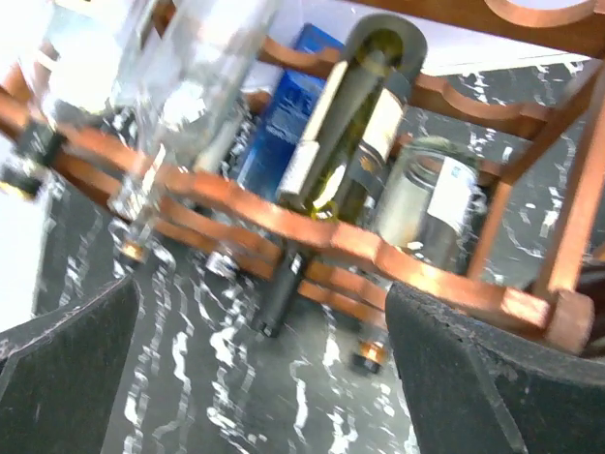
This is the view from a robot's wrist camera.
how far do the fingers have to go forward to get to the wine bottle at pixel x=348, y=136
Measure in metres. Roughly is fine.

0.19 m

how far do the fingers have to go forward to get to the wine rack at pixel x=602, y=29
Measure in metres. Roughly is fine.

0.20 m

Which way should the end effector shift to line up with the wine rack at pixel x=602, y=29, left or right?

Right

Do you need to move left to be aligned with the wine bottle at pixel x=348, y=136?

No

